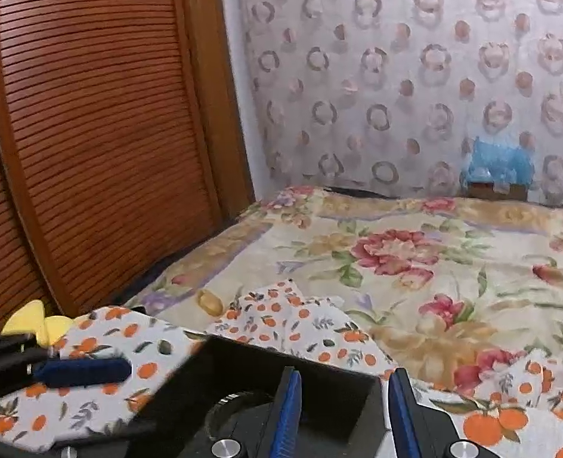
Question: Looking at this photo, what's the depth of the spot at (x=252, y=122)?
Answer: Maybe 2276 millimeters.

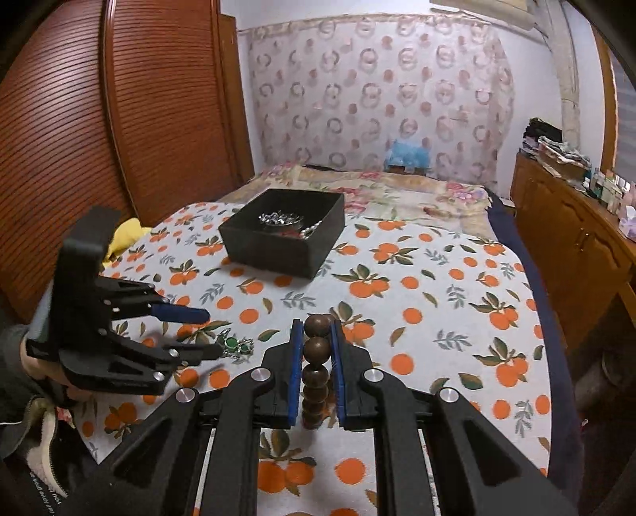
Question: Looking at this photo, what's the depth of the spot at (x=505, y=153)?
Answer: Maybe 1417 millimeters.

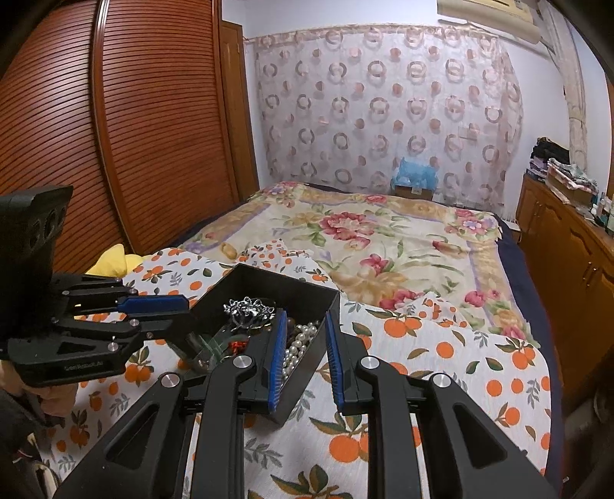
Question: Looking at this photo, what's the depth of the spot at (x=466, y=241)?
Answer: Maybe 870 millimeters.

